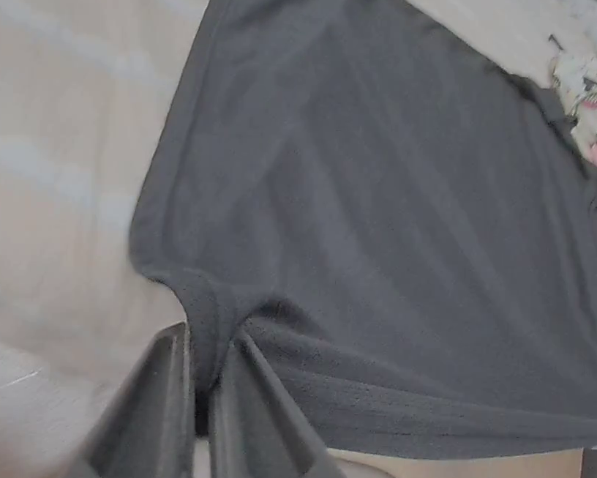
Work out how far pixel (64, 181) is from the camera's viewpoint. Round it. 15 centimetres or so.
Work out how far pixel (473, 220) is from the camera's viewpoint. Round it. 31 centimetres or so.
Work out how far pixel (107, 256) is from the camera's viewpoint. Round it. 16 centimetres or so.
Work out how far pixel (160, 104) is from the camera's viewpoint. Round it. 18 centimetres or so.
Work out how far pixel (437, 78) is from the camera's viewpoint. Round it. 35 centimetres or so.
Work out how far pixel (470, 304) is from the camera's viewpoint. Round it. 26 centimetres or so.
